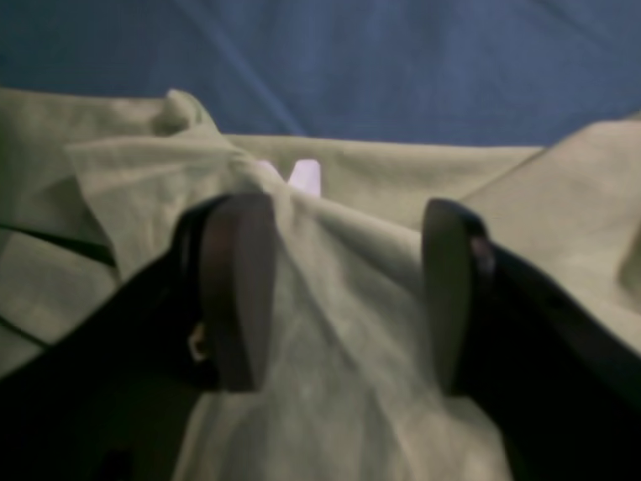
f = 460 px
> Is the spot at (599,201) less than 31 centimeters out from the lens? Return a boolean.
True
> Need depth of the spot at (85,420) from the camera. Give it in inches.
I'd say 2.4 inches.
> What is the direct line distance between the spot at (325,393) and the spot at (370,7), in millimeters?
Approximately 180 millimeters.
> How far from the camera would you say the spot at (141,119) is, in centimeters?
That's 22.6 centimeters.
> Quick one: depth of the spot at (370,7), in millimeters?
Its depth is about 226 millimeters.
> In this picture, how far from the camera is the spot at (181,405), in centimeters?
Roughly 8.6 centimeters.
